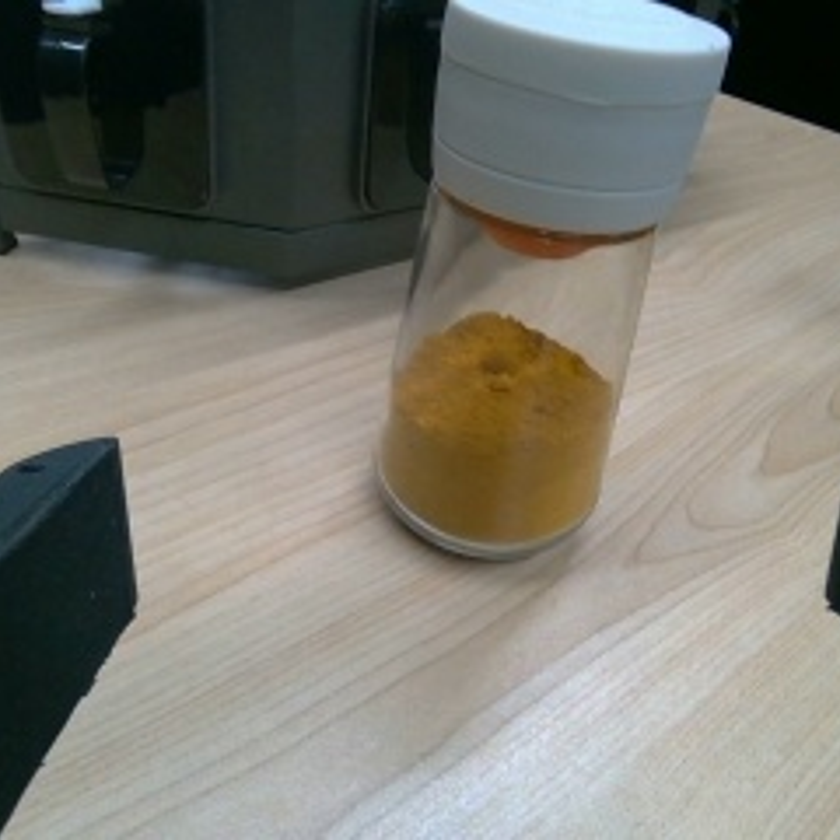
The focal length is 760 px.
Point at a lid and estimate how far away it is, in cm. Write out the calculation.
Position in the image: (575, 85)
Opposite edges: (435, 117), (705, 117)
Size in the image = 705 - 435 = 270 px
Actual size ~ 5.3 cm
Distance from the camera = focal length * actual size / size in the image = 760 * 5.3 / 270 = 14.9 cm
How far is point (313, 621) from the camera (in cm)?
19.3
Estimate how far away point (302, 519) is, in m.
0.220
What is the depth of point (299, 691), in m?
0.177
